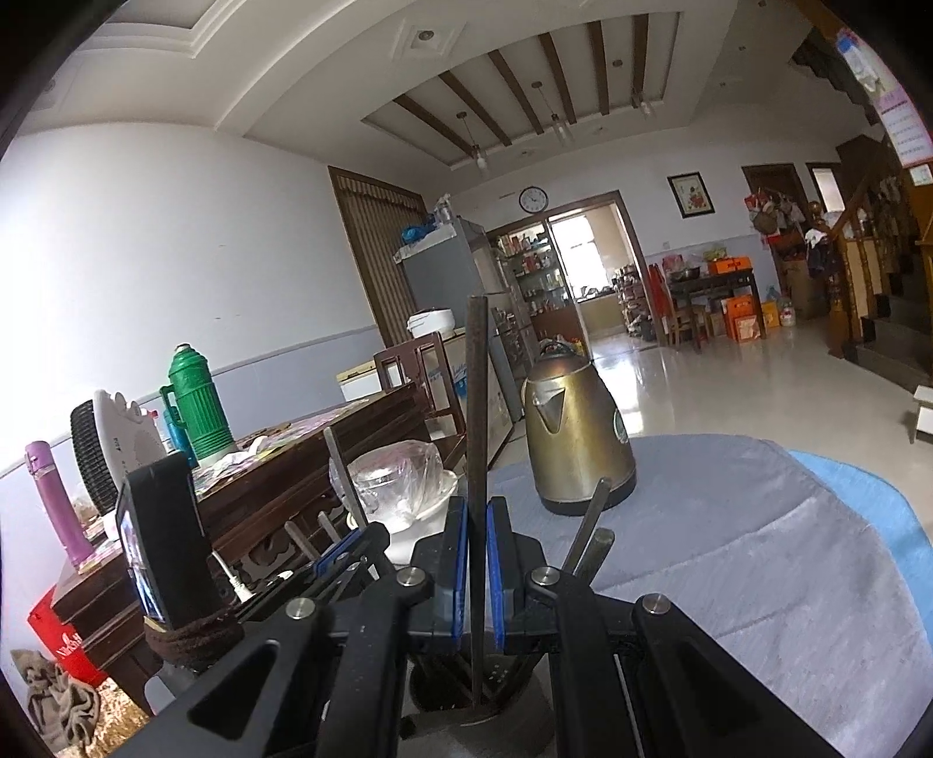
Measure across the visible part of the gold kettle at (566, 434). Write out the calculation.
Real span ≈ 14.1 cm
Edges: (528, 442), (623, 423)
Span in the image = √((623 − 528)² + (442 − 423)²) = 97 px
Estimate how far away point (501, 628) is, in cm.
7.4
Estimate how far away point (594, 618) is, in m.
0.069
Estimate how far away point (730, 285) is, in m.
3.050
